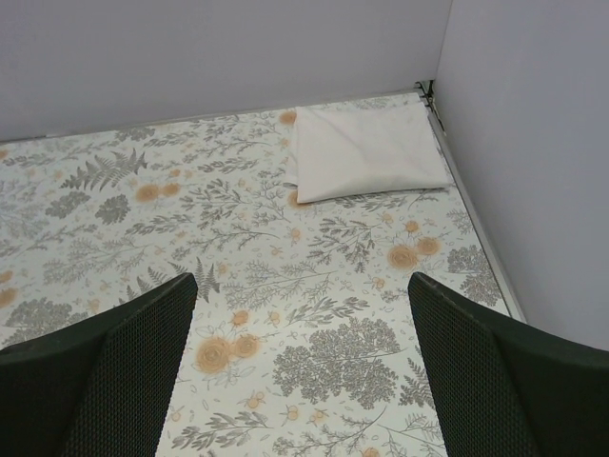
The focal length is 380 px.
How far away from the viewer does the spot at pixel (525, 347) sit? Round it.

8 centimeters

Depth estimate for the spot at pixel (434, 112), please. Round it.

70 centimeters

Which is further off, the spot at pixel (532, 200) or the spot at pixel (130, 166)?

the spot at pixel (130, 166)

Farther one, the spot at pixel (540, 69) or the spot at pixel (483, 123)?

the spot at pixel (483, 123)

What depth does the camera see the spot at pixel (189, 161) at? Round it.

66 centimeters

